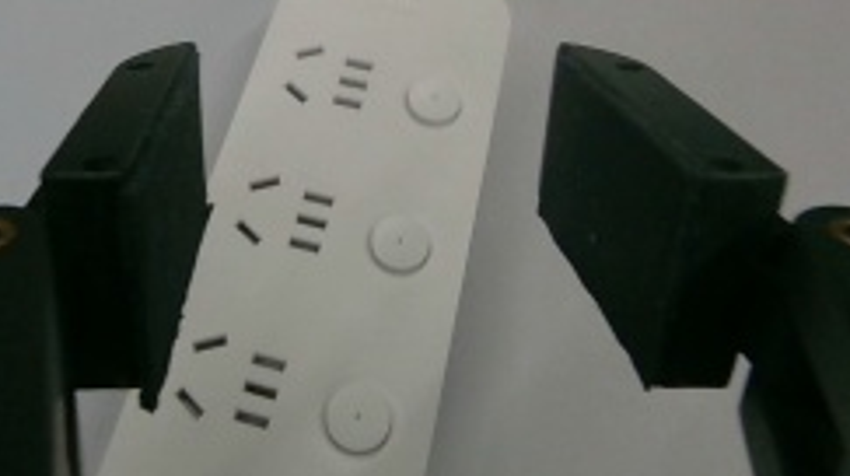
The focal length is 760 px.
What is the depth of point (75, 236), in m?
0.078
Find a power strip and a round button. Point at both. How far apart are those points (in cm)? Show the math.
Power strip: at (274, 460), depth ≈ 16.7 cm
Round button: at (362, 414), depth ≈ 17.0 cm
Gap in the image plane ≈ 2.1 cm
Depth gap = 17.0 − 16.7 = 0.3 cm
Distance = √(gap in the image plane² + depth gap²) = √(2.1² + 0.3²) = 2.1 cm
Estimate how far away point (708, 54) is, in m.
0.251
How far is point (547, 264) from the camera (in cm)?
21.7
